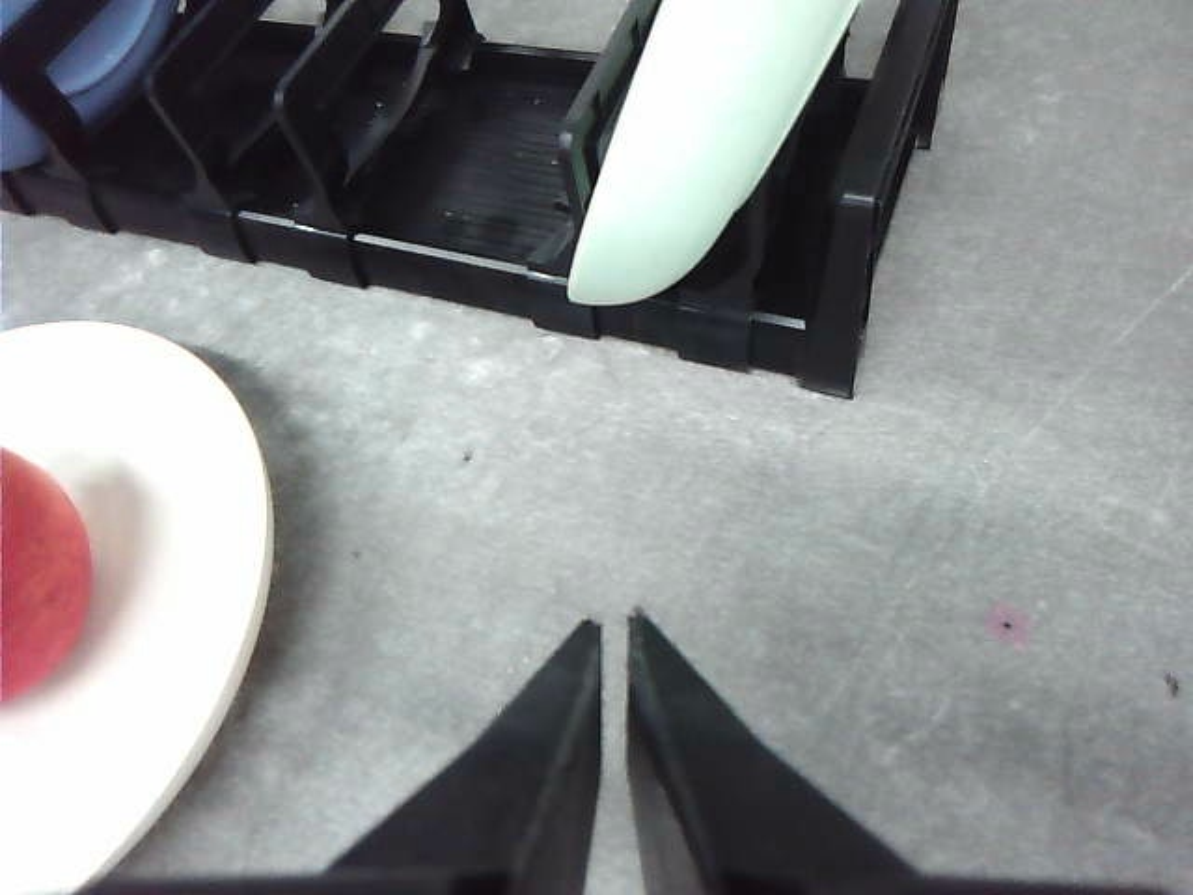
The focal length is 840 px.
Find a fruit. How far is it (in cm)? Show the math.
Location: (38, 569)
Edge pixels: (47, 472), (47, 677)
Size in the image = 677 − 472 = 205 px
True size ≈ 5.7 cm
Distance from the camera = focal length × true size / size in the image = 840 × 5.7 / 205 = 23.4 cm
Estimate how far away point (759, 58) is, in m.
0.139
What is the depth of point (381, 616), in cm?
24.1
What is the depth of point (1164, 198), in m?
0.265
